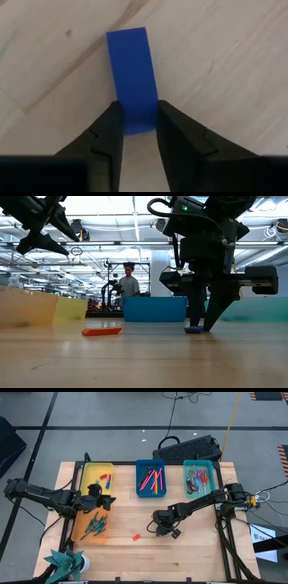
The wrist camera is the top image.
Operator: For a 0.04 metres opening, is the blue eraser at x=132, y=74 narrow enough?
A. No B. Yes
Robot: B
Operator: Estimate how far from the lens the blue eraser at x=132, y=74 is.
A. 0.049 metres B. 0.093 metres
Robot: B
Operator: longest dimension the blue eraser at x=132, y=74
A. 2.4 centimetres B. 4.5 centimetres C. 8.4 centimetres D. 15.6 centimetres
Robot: B
